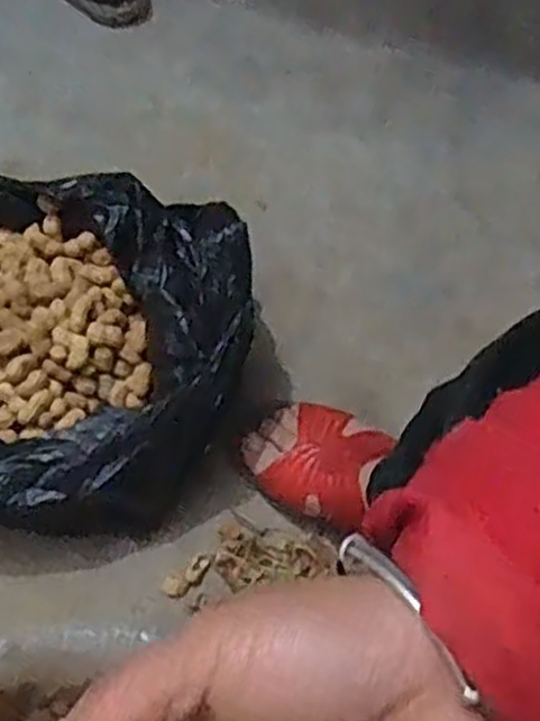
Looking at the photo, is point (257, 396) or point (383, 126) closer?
point (257, 396)

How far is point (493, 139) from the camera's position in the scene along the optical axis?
0.781 m

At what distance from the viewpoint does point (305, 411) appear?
2.086 feet

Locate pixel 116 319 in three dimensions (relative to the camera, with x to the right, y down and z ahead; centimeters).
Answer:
(-11.7, -3.1, 61.3)

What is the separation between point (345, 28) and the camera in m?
0.817

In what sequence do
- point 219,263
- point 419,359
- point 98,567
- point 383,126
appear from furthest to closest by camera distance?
1. point 383,126
2. point 419,359
3. point 98,567
4. point 219,263

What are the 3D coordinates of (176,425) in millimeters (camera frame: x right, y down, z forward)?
(-65, 44, 567)

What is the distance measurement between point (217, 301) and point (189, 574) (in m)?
0.204

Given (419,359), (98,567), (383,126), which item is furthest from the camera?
(383,126)

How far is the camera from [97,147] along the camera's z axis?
725 millimetres

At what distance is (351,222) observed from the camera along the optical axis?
2.404ft

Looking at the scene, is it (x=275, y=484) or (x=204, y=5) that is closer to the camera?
(x=275, y=484)

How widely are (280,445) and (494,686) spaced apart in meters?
0.450

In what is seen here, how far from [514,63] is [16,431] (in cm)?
61.5

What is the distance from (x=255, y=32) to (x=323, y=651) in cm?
72.0

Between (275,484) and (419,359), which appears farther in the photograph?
(419,359)

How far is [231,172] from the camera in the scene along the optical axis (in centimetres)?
72.8

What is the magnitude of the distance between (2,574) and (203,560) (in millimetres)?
148

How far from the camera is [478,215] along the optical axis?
2.455 ft

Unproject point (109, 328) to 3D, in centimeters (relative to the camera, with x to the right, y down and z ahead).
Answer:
(-12.0, -2.4, 60.3)

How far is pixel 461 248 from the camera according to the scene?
733 millimetres

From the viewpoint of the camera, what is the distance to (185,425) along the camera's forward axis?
1.867 feet

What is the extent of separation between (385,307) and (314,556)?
0.220 meters
